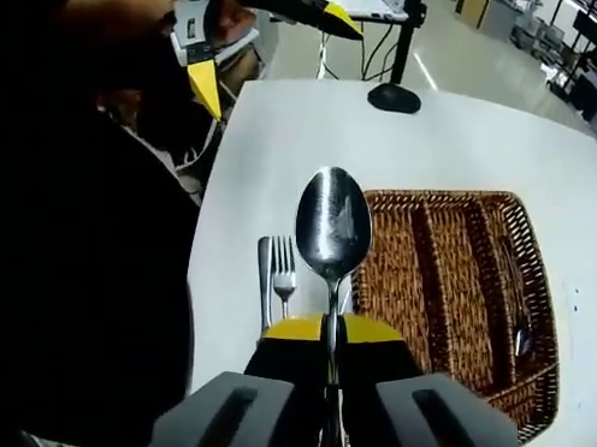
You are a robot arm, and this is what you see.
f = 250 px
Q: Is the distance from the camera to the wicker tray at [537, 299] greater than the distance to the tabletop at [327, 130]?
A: No.
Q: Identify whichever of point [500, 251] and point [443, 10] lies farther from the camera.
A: Point [443, 10].
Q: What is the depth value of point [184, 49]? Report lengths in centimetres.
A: Roughly 15.6 centimeters.
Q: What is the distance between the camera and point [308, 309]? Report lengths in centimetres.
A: Roughly 27.0 centimeters.
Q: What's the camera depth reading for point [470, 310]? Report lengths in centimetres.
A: Roughly 24.6 centimeters.
